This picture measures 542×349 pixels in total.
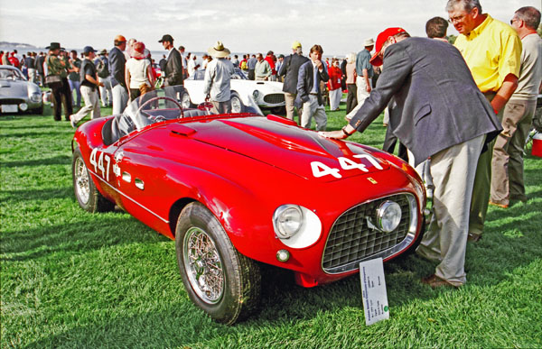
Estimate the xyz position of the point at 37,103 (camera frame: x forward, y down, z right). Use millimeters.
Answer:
(12727, -2176, -7120)

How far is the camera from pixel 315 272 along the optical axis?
7.99ft

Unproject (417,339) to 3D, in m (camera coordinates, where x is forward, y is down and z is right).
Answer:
(2.48, 0.98, 0.87)

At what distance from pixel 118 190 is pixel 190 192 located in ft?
4.22

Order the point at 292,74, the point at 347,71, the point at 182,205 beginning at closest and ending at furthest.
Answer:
the point at 182,205 → the point at 292,74 → the point at 347,71

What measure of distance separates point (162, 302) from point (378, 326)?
146 cm

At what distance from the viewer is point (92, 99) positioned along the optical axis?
386 inches

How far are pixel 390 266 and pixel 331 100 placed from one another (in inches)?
446

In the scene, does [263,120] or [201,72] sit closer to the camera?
[263,120]

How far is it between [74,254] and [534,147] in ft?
22.3

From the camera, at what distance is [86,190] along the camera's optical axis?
4.66m

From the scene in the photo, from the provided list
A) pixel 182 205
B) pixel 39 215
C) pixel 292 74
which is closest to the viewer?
pixel 182 205

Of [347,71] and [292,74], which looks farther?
[347,71]

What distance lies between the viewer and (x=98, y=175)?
160 inches

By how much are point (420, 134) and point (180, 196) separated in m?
1.71

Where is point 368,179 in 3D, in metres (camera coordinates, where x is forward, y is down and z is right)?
(2.68, 0.03, 0.62)

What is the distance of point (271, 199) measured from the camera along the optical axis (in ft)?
7.91

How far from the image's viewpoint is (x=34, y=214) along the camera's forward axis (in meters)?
4.65

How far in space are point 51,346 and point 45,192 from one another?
11.2 ft

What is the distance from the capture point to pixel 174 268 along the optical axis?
339cm

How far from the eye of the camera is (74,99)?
1792 centimetres

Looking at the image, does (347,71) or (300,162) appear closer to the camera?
(300,162)

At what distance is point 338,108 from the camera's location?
571 inches
